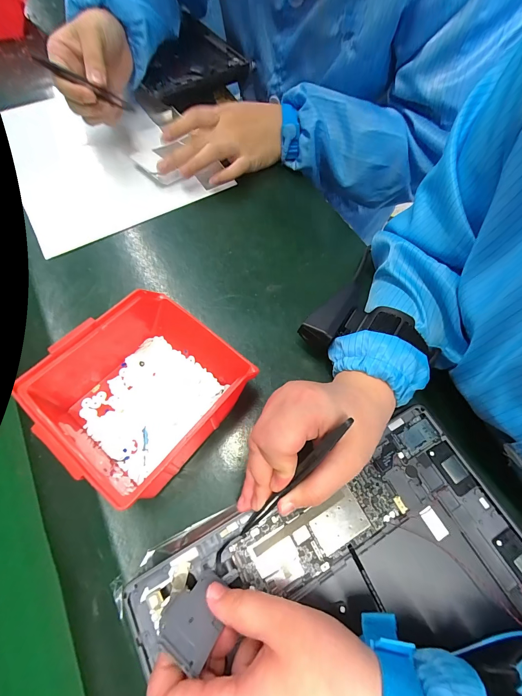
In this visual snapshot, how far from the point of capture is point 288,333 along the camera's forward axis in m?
0.31

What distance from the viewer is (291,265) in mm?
345

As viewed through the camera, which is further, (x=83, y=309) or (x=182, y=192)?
(x=182, y=192)

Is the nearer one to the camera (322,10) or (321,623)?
(321,623)

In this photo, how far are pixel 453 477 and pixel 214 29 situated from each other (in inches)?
27.58

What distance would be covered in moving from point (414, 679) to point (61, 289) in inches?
15.65

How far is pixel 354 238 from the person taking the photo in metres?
0.36

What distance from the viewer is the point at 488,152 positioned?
0.667 feet

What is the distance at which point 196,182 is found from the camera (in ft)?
1.26

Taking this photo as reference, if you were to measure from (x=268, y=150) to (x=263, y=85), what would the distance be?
0.18m

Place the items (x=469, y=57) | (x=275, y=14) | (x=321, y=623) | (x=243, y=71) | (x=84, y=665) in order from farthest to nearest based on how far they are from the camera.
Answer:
(x=243, y=71) > (x=275, y=14) > (x=469, y=57) > (x=84, y=665) > (x=321, y=623)

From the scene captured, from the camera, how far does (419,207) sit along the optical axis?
0.861ft

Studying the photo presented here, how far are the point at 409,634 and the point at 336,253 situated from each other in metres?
0.33

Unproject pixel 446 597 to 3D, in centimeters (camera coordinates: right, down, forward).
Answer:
(12.5, 16.8, 20.7)

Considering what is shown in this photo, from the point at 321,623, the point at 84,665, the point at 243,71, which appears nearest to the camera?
the point at 321,623

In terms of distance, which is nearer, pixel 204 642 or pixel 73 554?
pixel 204 642

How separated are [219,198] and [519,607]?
46.1cm

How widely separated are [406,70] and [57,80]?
1.242ft

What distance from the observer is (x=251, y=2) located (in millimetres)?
415

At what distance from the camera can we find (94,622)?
20.6 cm

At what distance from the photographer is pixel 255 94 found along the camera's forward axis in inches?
19.56

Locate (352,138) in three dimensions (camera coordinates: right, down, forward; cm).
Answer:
(11.2, -25.6, 37.4)

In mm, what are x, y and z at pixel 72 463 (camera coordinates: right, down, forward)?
(-118, 72, 192)
